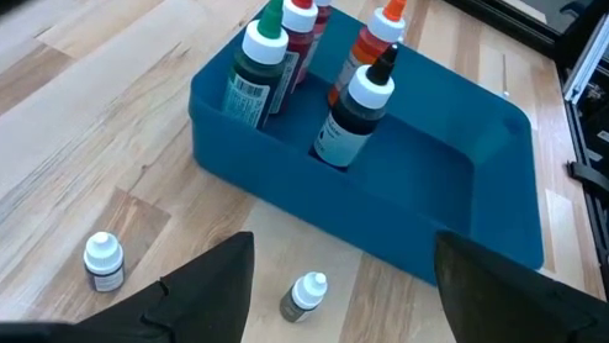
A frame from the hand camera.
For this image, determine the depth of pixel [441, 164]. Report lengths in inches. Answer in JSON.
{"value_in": 15.6}
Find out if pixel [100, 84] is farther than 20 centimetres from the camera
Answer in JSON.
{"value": true}
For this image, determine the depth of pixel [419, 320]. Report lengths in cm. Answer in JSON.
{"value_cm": 28.1}
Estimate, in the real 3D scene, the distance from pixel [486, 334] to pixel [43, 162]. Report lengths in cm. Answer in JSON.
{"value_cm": 27.7}
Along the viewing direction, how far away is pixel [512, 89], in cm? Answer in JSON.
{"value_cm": 55.2}
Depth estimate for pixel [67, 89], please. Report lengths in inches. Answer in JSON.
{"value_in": 11.9}
